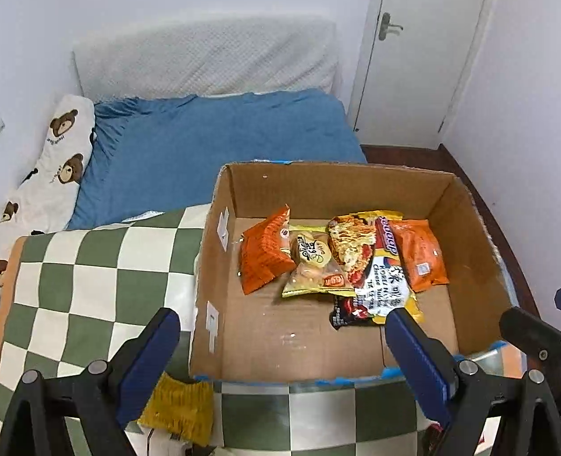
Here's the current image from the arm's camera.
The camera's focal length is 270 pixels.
camera distance difference the point at <302, 105> vs the point at <422, 173>: 84.2 centimetres
distance between the point at <160, 124> and the point at <357, 262>: 104.7 centimetres
depth at the point at <160, 124>: 101.9 centimetres
the point at <357, 262> depth from viewpoint: 29.6 centimetres
the point at <140, 238> to the point at <289, 109> dist: 97.8 centimetres
more distant of the point at <289, 109> / the point at <140, 238>: the point at <289, 109>
the point at <140, 132> camera range: 98.2 centimetres
